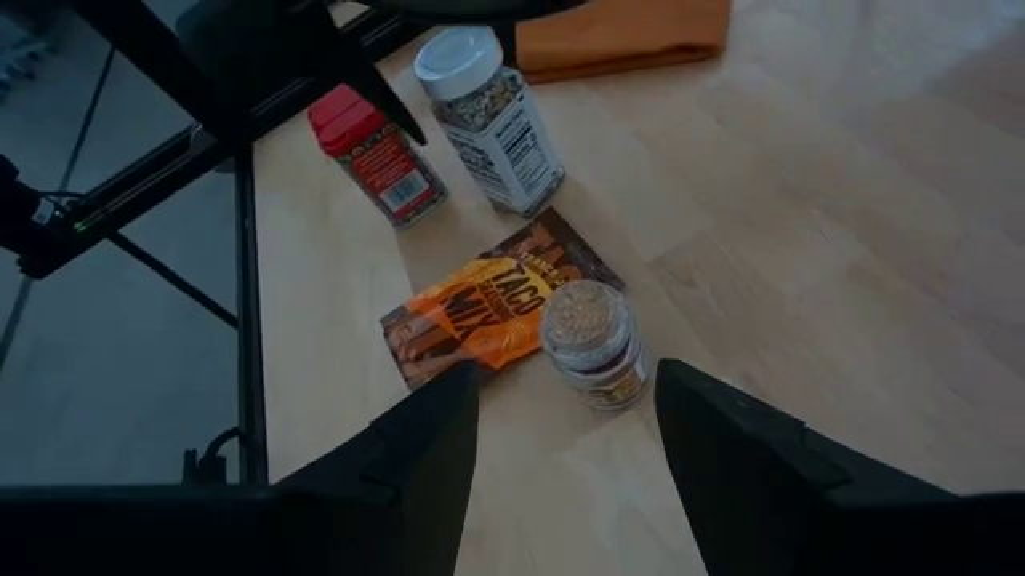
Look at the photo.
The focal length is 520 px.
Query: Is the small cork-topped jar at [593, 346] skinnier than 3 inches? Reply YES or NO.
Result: YES.
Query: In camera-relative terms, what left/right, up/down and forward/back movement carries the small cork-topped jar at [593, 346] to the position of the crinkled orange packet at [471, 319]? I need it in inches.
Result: Left by 2.1 inches; up by 0.2 inches; forward by 3.1 inches.
